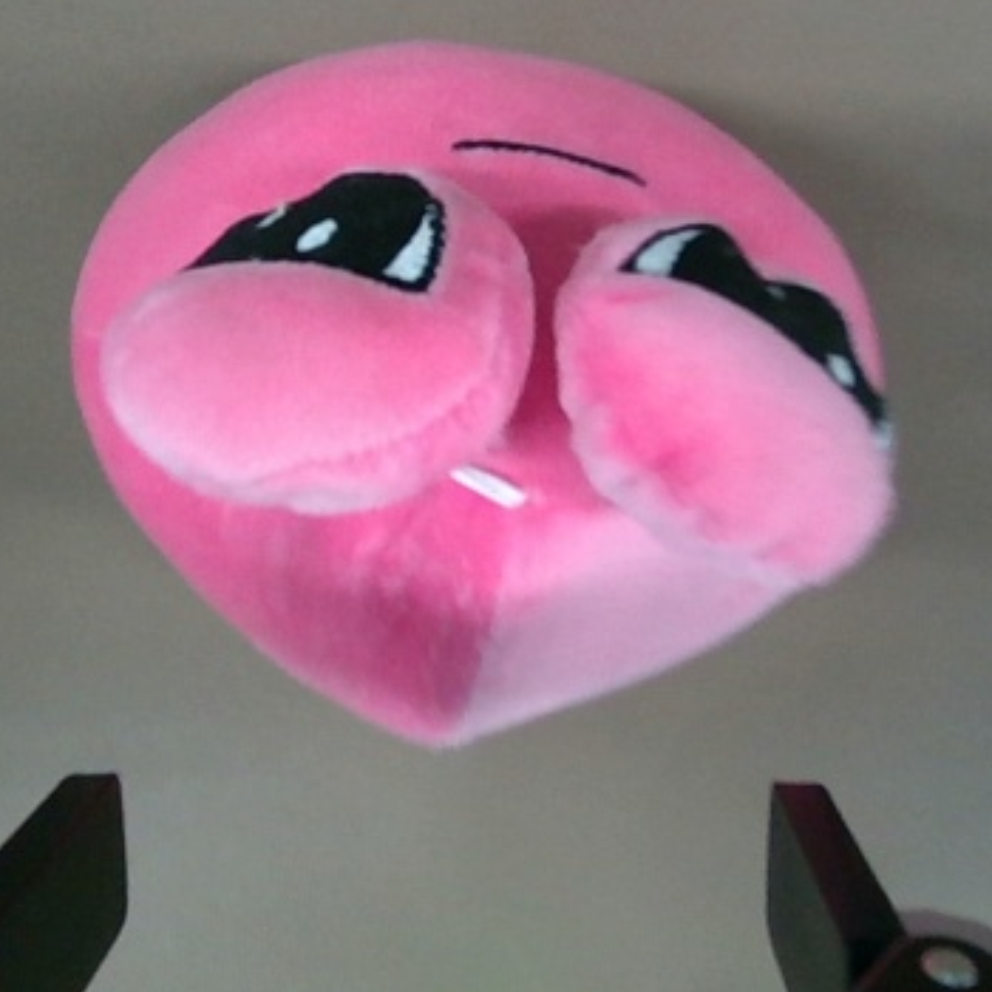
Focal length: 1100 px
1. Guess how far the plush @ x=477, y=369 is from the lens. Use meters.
0.148 meters
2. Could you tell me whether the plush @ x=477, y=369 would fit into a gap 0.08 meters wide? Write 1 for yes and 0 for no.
0
